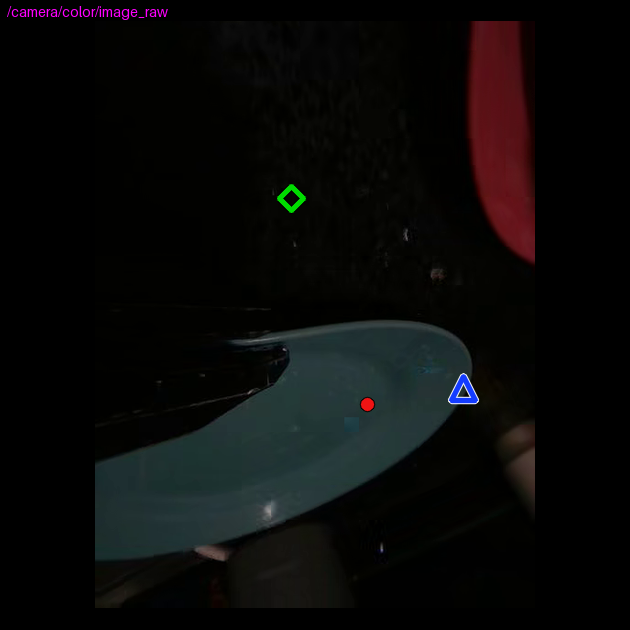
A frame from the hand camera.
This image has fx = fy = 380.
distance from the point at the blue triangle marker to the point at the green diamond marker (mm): 112
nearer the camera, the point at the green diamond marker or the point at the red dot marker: point at the green diamond marker
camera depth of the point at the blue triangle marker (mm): 167
